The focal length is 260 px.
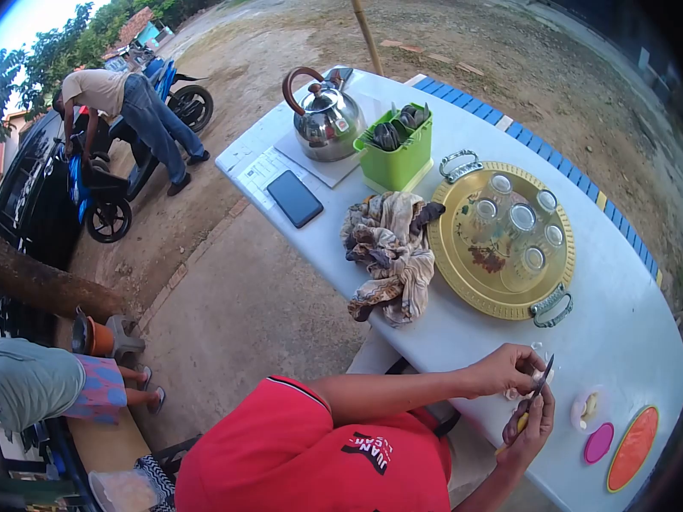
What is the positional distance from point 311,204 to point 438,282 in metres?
0.318

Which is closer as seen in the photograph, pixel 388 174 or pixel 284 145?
pixel 388 174

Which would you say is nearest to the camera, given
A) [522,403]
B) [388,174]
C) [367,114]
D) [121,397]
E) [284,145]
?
[522,403]

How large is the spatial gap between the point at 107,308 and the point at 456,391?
216.2 centimetres

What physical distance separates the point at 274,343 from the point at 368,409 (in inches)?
36.91

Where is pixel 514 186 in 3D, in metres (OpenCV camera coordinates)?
(0.378, -0.151, 0.465)

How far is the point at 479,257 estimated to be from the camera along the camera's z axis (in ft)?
1.484

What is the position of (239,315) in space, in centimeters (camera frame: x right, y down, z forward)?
(-52.7, 30.9, 126.0)

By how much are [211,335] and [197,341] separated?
11.4cm

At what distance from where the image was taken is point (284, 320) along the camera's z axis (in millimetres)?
1190

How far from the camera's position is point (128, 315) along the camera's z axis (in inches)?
57.04

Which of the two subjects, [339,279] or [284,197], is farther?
[284,197]

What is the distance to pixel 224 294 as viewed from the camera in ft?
4.372

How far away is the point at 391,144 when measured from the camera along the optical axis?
401 millimetres

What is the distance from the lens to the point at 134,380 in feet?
4.083

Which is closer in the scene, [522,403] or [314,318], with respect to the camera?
[522,403]

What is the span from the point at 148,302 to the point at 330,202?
1677 mm

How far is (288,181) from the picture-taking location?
61.5 cm

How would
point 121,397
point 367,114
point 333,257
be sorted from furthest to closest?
point 121,397 → point 367,114 → point 333,257

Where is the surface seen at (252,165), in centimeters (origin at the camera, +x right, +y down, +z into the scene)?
(-25.0, -26.2, 68.6)

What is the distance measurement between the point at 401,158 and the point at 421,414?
48.5 cm

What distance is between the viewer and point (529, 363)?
319 mm

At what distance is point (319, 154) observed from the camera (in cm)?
61.6
